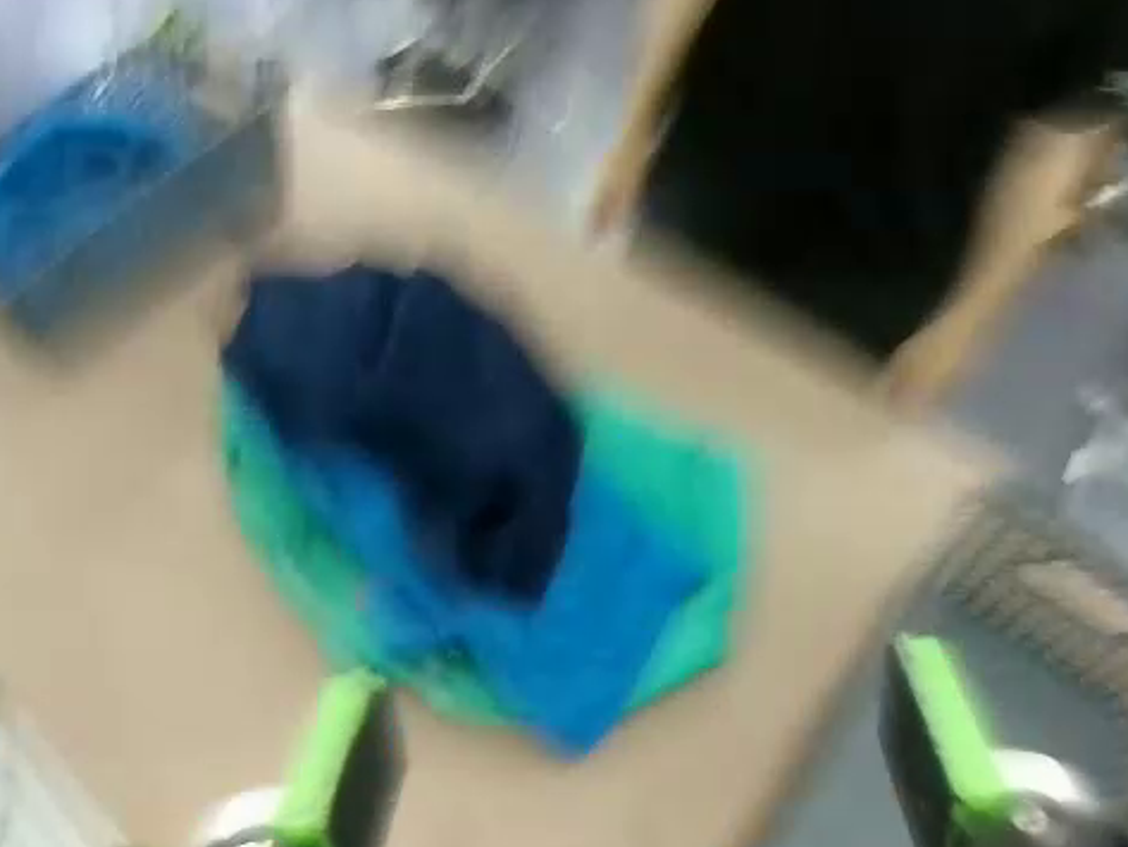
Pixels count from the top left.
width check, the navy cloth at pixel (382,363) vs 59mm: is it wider Yes
